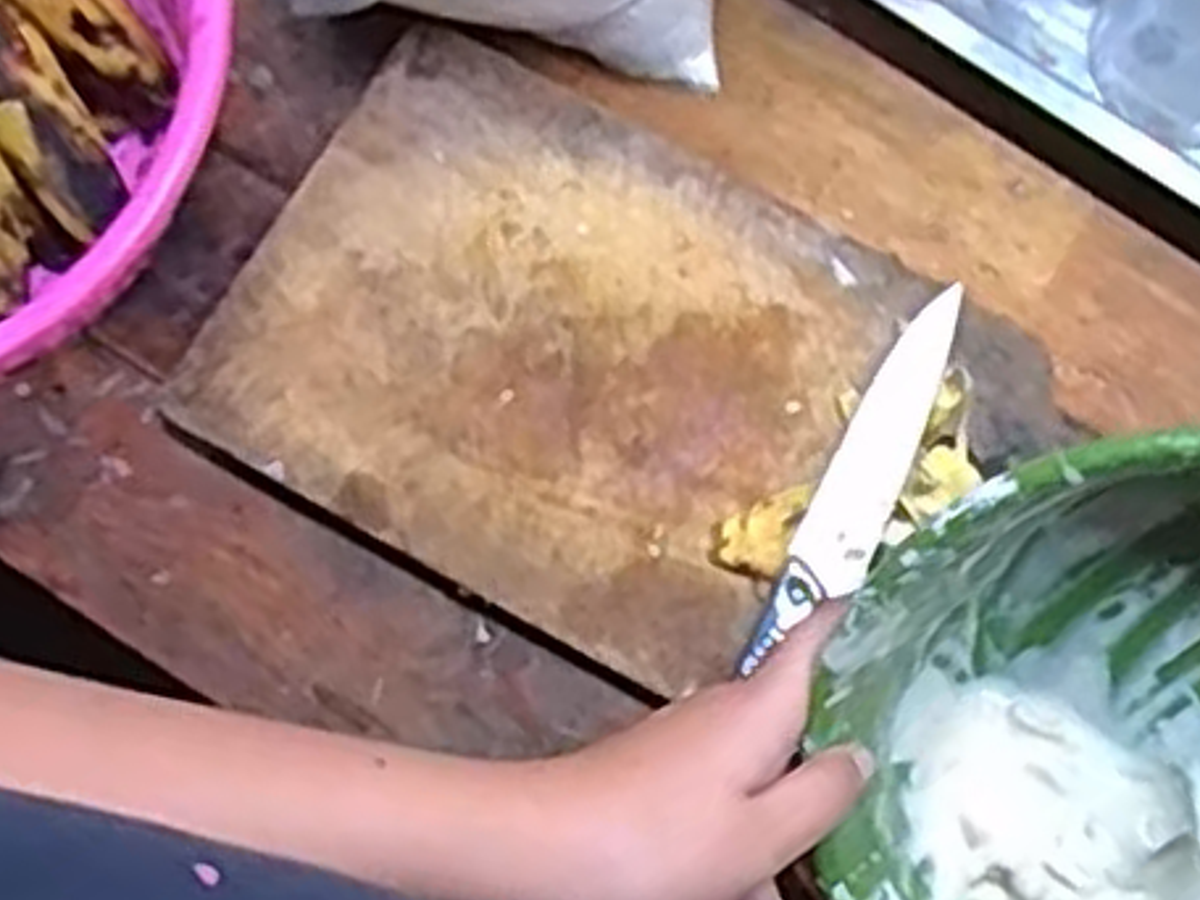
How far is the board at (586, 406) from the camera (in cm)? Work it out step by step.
Opposite edges: (282, 207), (809, 483)
Physical size ~ 21.4 cm
Size in pixels = sqrt((809 - 282)**2 + (483 - 207)**2) = 595 px
Focal length ~ 1590 px
Depth = focal length * physical size / size in pixels = 1590 * 21.4 / 595 = 57.2 cm
